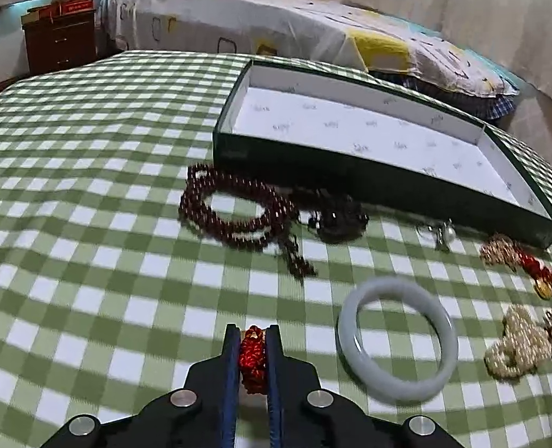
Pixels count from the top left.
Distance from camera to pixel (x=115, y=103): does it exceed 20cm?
yep
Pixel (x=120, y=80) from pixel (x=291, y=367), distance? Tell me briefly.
Measured point to point, pixel (x=120, y=80) and pixel (x=291, y=367) are 41.1cm apart.
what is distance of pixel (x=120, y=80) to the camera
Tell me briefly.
Looking through the camera, pixel (x=120, y=80) is about 36.1cm away.
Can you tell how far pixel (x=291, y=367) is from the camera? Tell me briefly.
Looking through the camera, pixel (x=291, y=367) is about 8.6cm away.
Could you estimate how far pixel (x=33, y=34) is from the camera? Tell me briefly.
Pixel (x=33, y=34) appears at a camera distance of 125.8cm.
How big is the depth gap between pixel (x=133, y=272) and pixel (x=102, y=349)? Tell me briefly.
The difference in camera distance, pixel (x=133, y=272) minus pixel (x=102, y=349), is 3.4cm.
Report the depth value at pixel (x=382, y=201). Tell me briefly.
Seen from the camera, pixel (x=382, y=201) lies at a depth of 23.3cm.
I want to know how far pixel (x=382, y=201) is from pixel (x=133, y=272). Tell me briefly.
As the crow flies, pixel (x=382, y=201) to pixel (x=133, y=272) is 17.5cm.
